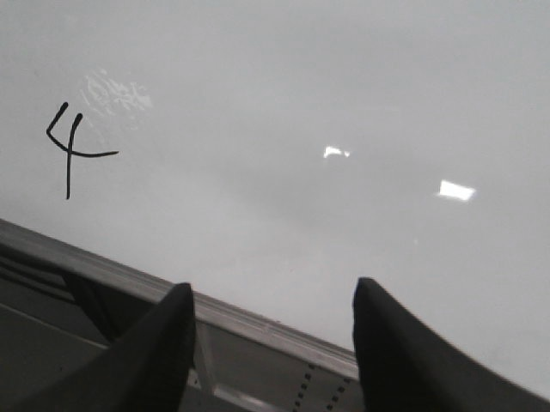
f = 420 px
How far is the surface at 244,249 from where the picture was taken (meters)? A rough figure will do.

The camera is 0.30m from the surface at 244,249.

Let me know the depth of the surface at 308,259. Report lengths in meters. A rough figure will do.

The surface at 308,259 sits about 0.29m away.

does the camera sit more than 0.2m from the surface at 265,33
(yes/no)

yes

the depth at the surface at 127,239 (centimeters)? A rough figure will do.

Approximately 32cm.

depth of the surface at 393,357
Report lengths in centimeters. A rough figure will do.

Around 9cm.

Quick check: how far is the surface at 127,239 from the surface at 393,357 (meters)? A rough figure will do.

roughly 0.27m

